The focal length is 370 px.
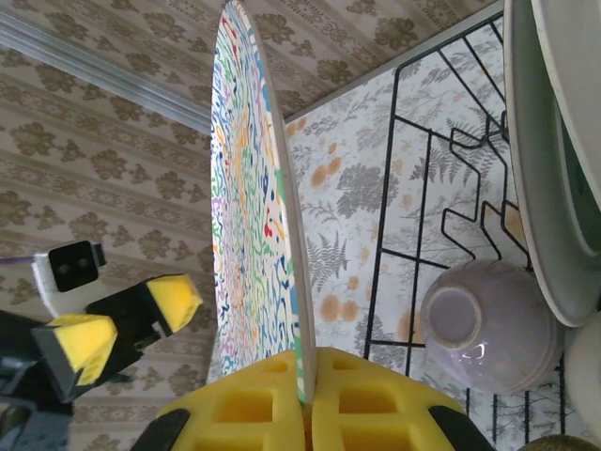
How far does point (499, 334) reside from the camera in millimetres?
269

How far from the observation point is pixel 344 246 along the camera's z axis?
1.816ft

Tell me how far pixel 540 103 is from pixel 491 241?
0.827 feet

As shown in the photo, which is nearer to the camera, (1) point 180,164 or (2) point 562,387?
(2) point 562,387

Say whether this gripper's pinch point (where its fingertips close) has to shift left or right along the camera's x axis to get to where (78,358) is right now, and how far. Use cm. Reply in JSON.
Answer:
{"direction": "left", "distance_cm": 16.3}

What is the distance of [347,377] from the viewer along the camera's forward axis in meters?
0.073

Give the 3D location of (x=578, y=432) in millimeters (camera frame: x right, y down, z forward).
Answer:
(214, 161, 282)

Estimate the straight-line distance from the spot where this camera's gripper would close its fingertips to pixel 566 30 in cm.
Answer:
14.6

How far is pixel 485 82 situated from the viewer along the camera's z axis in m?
0.436

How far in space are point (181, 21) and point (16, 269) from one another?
0.535 meters

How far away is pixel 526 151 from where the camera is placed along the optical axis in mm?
151

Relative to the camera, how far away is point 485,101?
42.8 cm

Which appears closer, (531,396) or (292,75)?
(531,396)

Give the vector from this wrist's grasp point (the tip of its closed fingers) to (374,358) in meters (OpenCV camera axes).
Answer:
(0.087, 0.131, 0.363)

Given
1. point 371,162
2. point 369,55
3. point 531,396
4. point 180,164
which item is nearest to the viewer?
point 531,396

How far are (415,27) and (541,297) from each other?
1.442ft

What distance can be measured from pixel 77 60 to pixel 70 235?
0.352m

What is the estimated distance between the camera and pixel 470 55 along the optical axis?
1.523 feet

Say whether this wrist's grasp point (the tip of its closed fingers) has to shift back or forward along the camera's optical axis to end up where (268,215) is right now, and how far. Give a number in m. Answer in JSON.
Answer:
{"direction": "forward", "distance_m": 0.032}

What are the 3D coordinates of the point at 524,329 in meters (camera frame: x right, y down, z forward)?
(0.164, 0.077, 0.269)

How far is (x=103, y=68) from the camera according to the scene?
0.756 m

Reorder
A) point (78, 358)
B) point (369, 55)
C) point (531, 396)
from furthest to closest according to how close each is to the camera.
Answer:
point (369, 55) → point (531, 396) → point (78, 358)

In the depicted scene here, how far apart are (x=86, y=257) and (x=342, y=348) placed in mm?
332

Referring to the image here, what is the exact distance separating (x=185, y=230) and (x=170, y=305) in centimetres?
53.3

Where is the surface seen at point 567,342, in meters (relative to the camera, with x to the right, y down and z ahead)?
(0.203, 0.090, 0.278)

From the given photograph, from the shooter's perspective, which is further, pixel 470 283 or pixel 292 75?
pixel 292 75

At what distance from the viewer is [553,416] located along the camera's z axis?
0.977 ft
